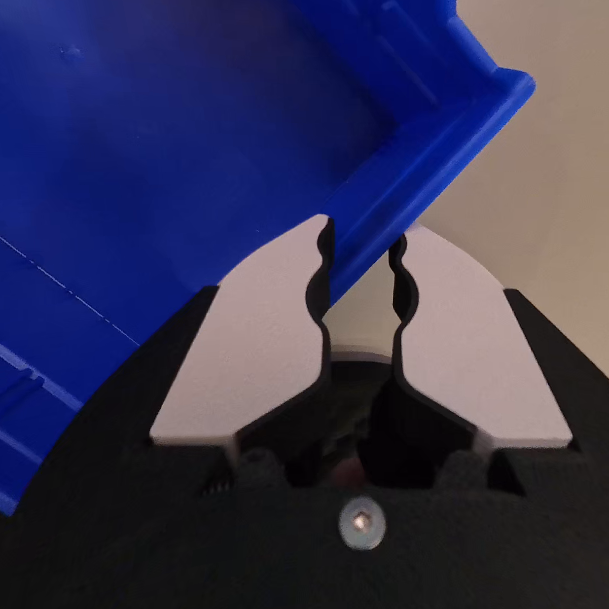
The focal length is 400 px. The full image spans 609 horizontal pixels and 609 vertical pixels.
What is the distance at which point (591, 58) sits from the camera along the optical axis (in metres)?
0.170

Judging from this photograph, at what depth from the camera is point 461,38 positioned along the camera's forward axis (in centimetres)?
10.3

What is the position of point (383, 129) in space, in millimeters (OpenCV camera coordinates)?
(41, -91, 188)

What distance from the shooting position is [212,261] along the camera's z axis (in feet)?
0.718

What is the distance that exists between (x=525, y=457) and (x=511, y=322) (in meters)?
0.030

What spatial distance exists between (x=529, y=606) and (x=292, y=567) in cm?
2.6

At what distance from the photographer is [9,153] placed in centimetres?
20.5

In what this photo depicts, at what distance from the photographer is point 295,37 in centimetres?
17.7

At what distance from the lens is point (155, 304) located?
0.750ft

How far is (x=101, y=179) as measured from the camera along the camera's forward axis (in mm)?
207

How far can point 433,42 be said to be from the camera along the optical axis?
0.374ft

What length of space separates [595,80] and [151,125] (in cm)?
23.0

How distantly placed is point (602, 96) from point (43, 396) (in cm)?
30.2

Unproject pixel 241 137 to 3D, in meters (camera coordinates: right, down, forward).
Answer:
(-0.030, -0.086, 0.195)

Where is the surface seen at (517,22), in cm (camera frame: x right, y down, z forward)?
(10.7, -14.3, 16.8)

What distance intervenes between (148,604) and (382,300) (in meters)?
0.185

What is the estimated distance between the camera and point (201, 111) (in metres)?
0.191
